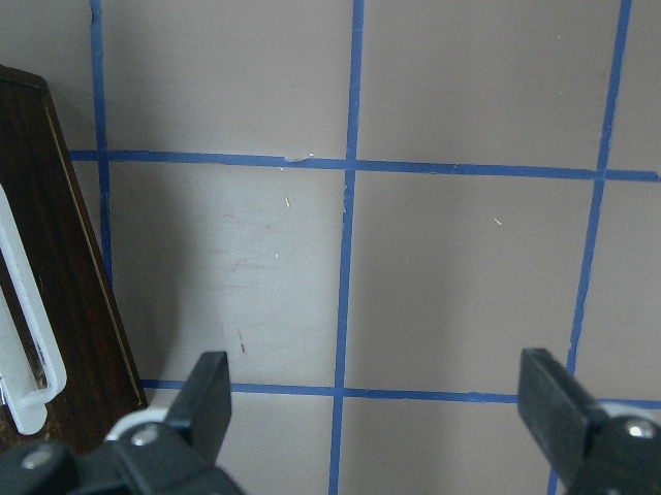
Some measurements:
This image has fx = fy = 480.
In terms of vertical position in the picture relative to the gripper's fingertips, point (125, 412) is further down.
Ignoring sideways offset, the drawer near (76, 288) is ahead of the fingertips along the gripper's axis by 25.8 cm.
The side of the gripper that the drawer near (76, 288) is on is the left.
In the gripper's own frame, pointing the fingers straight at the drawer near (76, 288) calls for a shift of 25.0 cm left and 5.4 cm down.
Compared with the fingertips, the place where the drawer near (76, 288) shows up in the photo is higher.
